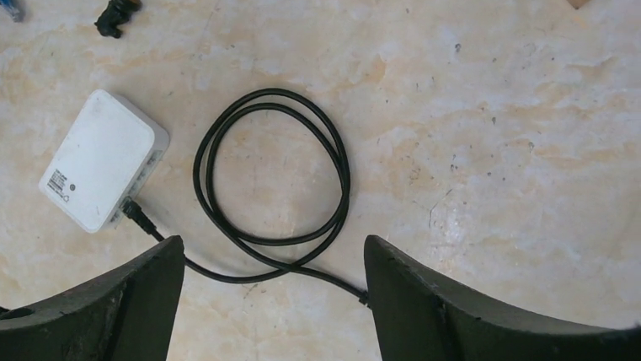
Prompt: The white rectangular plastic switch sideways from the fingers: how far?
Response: Measured left/right from the fingertips, the white rectangular plastic switch sits 5.1 in to the left.

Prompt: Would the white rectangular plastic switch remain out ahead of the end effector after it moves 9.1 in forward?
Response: No.

